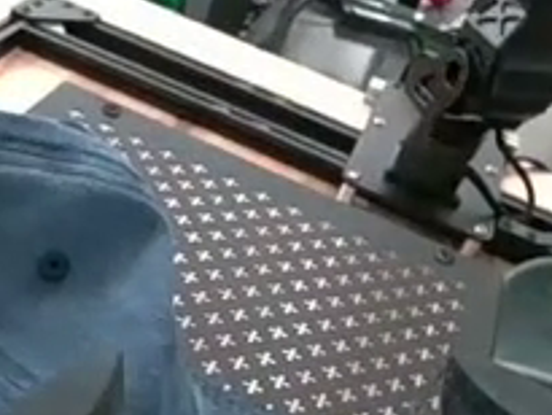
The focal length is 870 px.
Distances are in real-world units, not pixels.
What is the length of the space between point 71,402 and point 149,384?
0.430ft

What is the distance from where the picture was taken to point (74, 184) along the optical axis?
247 mm

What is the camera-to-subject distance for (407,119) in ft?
2.563

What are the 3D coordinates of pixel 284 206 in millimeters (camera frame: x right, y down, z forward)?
(3, 0, 411)

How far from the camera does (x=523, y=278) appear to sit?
638 mm

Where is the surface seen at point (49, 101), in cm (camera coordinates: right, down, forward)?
(-10.6, -4.9, 40.3)

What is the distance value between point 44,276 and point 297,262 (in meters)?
0.160

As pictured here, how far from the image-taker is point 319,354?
33.8cm

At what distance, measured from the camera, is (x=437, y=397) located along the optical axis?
33.6cm

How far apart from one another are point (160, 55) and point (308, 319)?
1.570 ft

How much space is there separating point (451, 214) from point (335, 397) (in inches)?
16.23

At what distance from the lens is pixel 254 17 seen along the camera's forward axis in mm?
2320

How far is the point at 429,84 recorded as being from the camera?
0.691 m

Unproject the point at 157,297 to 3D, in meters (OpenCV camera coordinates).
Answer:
(-0.032, 0.025, 0.234)

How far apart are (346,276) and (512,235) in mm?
365

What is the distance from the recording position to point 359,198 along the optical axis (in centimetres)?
71.6

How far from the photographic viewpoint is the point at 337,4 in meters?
2.697
